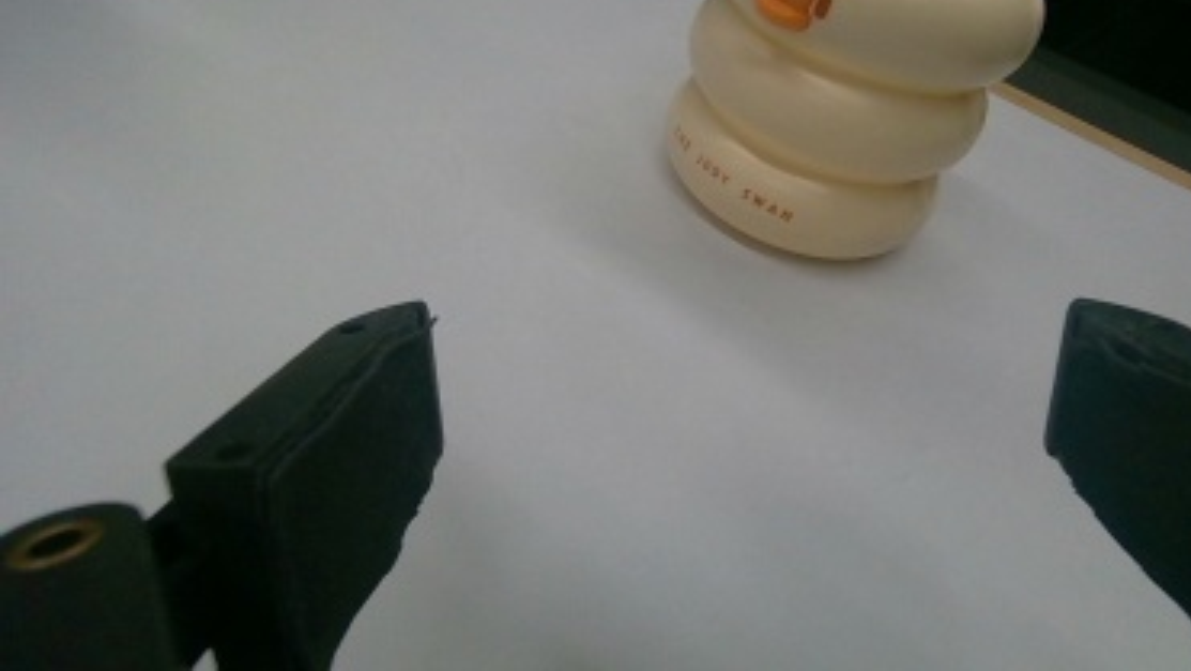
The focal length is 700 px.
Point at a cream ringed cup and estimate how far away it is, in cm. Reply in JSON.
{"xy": [845, 88], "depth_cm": 19.9}
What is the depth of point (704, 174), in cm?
23.2
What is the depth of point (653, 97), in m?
0.302
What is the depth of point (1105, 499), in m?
0.082
